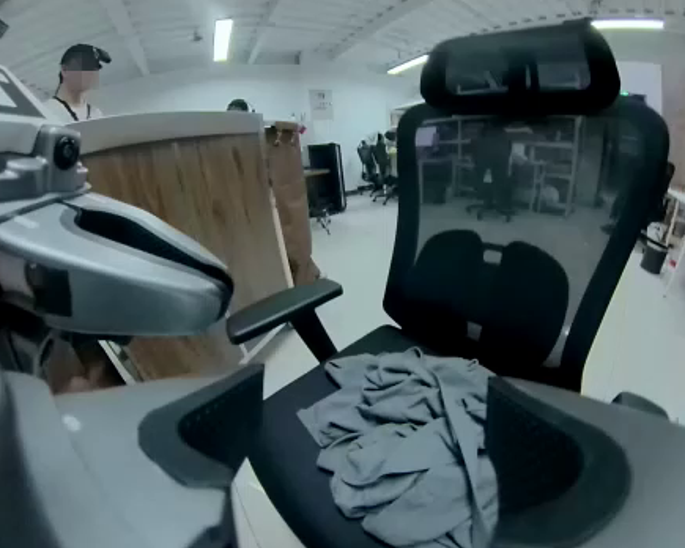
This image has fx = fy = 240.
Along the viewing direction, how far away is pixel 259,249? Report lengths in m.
The depth is 1.126 m.
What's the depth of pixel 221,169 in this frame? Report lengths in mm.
Roughly 873 mm.
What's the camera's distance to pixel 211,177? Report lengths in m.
The camera is 0.843 m from pixel 211,177.
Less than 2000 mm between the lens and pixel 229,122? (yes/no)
Yes
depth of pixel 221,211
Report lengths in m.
0.910 m, roughly.
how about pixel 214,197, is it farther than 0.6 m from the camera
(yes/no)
Yes
